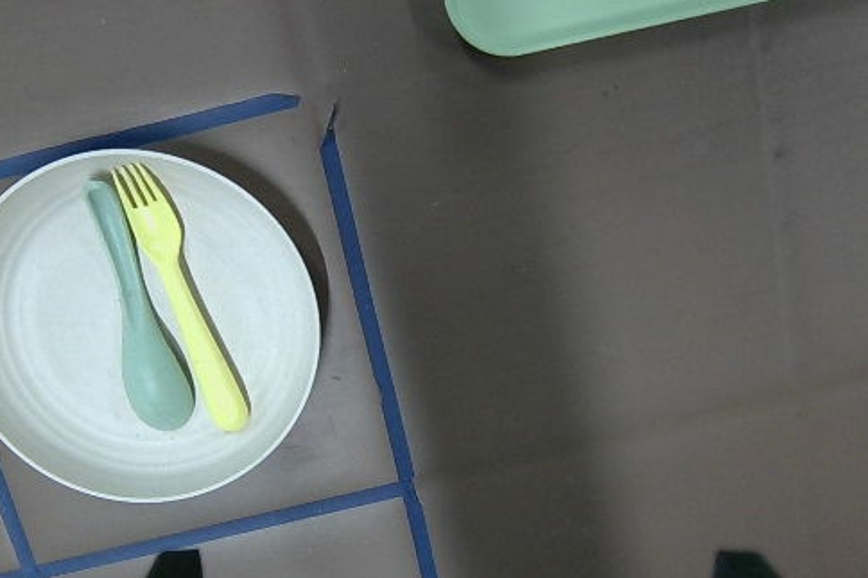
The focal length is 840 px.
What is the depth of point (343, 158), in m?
0.472
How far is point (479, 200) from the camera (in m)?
0.479
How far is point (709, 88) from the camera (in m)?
0.466
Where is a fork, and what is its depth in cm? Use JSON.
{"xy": [153, 219], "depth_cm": 46.5}
